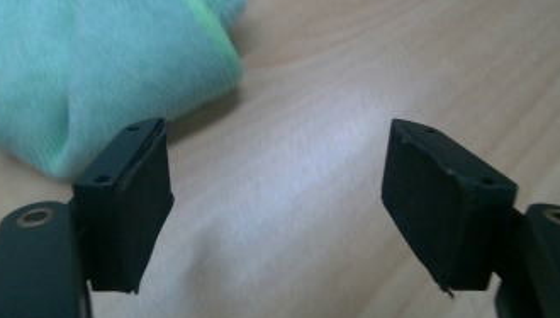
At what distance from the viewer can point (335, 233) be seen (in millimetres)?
146

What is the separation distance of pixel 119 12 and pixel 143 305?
0.11 meters

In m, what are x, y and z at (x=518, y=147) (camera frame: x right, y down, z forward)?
(0.105, -0.005, 0.169)

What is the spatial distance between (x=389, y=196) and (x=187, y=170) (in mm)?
83

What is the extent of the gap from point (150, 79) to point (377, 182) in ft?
0.33

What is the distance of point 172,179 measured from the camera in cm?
15.1

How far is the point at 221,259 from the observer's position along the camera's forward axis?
139mm

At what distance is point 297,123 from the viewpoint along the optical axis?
0.17m

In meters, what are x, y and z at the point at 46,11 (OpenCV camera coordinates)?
(-0.098, -0.062, 0.146)

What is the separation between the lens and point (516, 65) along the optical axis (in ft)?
0.62

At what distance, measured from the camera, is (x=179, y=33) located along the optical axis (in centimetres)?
13.9

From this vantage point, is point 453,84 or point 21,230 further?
point 453,84

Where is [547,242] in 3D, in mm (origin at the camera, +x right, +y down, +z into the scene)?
(46, 14, 66)

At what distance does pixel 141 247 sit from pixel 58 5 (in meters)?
0.12

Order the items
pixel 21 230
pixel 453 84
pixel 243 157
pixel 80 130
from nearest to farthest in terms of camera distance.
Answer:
pixel 21 230 < pixel 80 130 < pixel 243 157 < pixel 453 84

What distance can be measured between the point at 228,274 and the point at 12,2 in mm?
162

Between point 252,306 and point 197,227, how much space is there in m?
0.04

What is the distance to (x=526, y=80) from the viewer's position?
0.18 metres

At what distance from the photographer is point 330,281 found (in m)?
0.14

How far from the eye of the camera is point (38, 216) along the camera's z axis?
0.07 meters

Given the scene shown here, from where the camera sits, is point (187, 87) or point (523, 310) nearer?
point (523, 310)

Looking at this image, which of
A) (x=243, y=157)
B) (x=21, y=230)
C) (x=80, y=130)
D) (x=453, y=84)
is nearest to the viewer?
(x=21, y=230)
